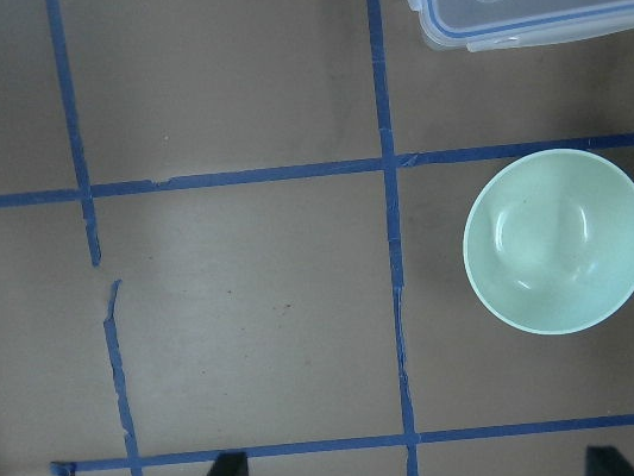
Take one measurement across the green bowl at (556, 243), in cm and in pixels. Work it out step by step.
Physical size ≈ 13.6 cm
Opposite edges: (556, 150), (556, 333)
Size in the image = 333 - 150 = 183 px
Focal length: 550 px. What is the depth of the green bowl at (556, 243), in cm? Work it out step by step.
Distance = focal length * physical size / size in the image = 550 * 13.6 / 183 = 40.9 cm
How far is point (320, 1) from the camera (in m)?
0.418
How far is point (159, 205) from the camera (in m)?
0.448
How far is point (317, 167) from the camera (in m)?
0.442
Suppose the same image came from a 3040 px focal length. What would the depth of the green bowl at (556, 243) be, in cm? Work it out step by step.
Distance = focal length * physical size / size in the image = 3040 * 13.6 / 183 = 225.9 cm
